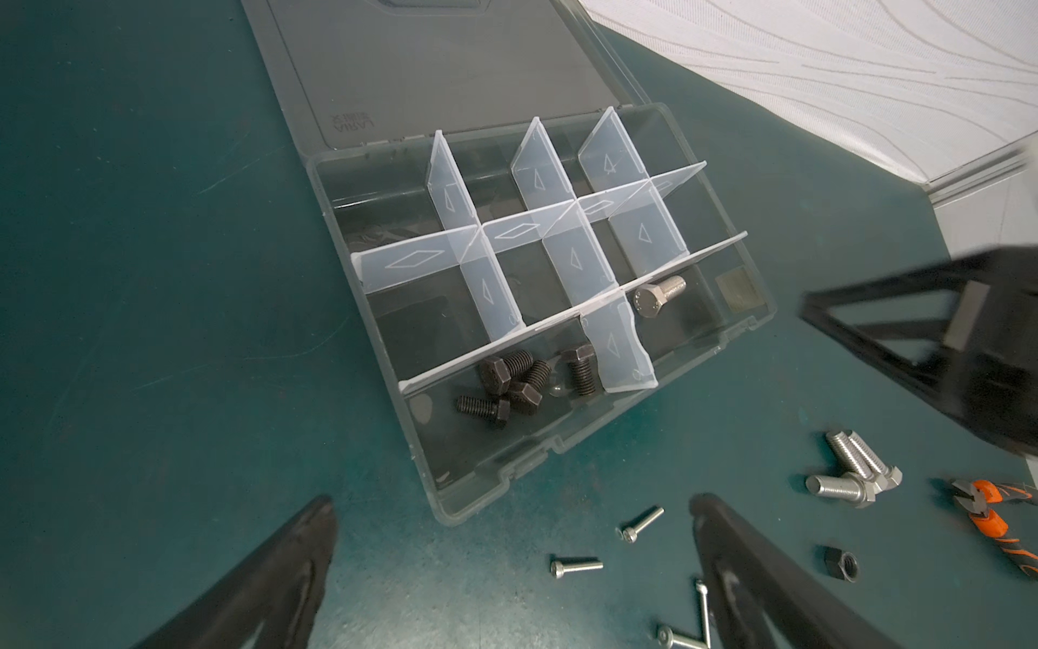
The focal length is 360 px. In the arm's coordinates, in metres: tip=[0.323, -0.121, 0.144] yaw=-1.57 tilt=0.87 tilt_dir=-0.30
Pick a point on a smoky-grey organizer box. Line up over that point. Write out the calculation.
Smoky-grey organizer box: pixel (503, 233)
Spot straight below the gripper: (446, 494)
Error right in the image ≈ 0.029 m
Error up in the image ≈ 0.144 m
Image right, in the arm's axes = (cos(yaw), sin(yaw)) = (cos(-1.57), sin(-1.57)) = (0.001, -1.000)
Image up, in the arm's axes = (-sin(yaw), cos(yaw)) = (1.000, 0.001)
Move = error right × image right + error up × image up = 0.029 × (0.001, -1.000) + 0.144 × (1.000, 0.001) = (0.144, -0.029) m
New position = tip + move = (0.323, -0.121) + (0.144, -0.029) = (0.467, -0.150) m
Distance to move = √(0.144² + (-0.029)²) = 0.147 m
Lined up to begin with (within 0.02 m)? 0.147 ≥ 0.02, so no
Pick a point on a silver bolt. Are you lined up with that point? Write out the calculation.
Silver bolt: pixel (632, 530)
Spot straight below the gripper: (446, 494)
Error right in the image ≈ 0.134 m
Error up in the image ≈ -0.027 m
Image right, in the arm's axes = (cos(yaw), sin(yaw)) = (cos(-1.57), sin(-1.57)) = (0.001, -1.000)
Image up, in the arm's axes = (-sin(yaw), cos(yaw)) = (1.000, 0.001)
Move = error right × image right + error up × image up = 0.134 × (0.001, -1.000) + (-0.027) × (1.000, 0.001) = (-0.027, -0.134) m
New position = tip + move = (0.323, -0.121) + (-0.027, -0.134) = (0.296, -0.255) m
Distance to move = √((-0.027)² + (-0.134)²) = 0.137 m
Lined up (within 0.02 m)? 0.137 ≥ 0.02, so no
